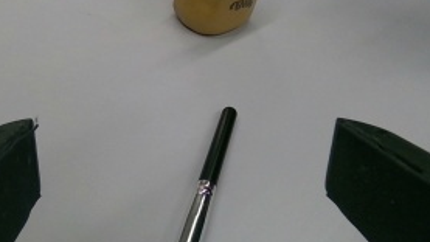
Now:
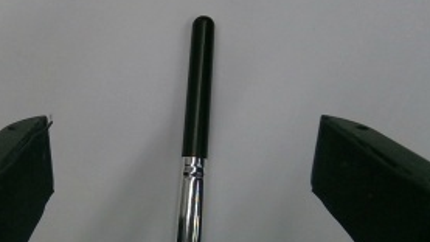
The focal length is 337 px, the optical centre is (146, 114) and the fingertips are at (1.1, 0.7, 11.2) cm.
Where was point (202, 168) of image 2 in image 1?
[211, 190]
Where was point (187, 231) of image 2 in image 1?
[190, 226]
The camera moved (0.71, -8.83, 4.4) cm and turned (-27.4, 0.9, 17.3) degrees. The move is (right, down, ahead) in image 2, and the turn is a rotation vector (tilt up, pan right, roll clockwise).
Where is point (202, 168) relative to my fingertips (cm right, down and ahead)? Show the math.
Same point in image 1: (211, 190)
Lens distortion: small
Corrected for the turn = (211, 190) rotated by (27.4, -0.9, -17.3) degrees = (202, 5)
Disparity in y = 5 - 168 = -163 px
Pixels from centre = 5 - 114 = -109 px
Depth = (focal length · move down - pixels from centre · move ahead) / disparity = (337 · (-8.83) - (-109) · 4.4) / (-163) = (-2975.71 - (-479.6)) / (-163) = -2496.11 / (-163) = 15.3 cm
Right of the camera = (x - centre x) · depth / focal length = (202 - 146) · 15.3 / 337 = 2.5 cm
Down from the camera = (y - centre y) · depth / focal length = (168 - 114) · 15.3 / 337 = 2.5 cm
From the fingertips = (right, down, depth) - fingertips = (2.5, 2.5, 15.3) - (1.1, 0.7, 11.2) = (1.4, 1.8, 4.1) cm
Would the fingertips close on that exact spot? no
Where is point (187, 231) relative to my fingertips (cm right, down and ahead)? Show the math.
Same point in image 1: (190, 226)
Lens distortion: small
Corrected for the turn = (190, 226) rotated by (27.4, -0.9, -17.3) degrees = (190, 46)
Disparity in y = 46 - 231 = -185 px
Pixels from centre = 46 - 114 = -68 px
Depth = (focal length · move down - pixels from centre · move ahead) / disparity = (337 · (-8.83) - (-68) · 4.4) / (-185) = (-2975.71 - (-299.2)) / (-185) = -2676.51 / (-185) = 14.5 cm
Right of the camera = (x - centre x) · depth / focal length = (187 - 146) · 14.5 / 337 = 1.8 cm
Down from the camera = (y - centre y) · depth / focal length = (231 - 114) · 14.5 / 337 = 5.0 cm
From the fingertips = (right, down, depth) - fingertips = (1.8, 5.0, 14.5) - (1.1, 0.7, 11.2) = (0.7, 4.3, 3.3) cm
Would the fingertips close on that exact spot? no
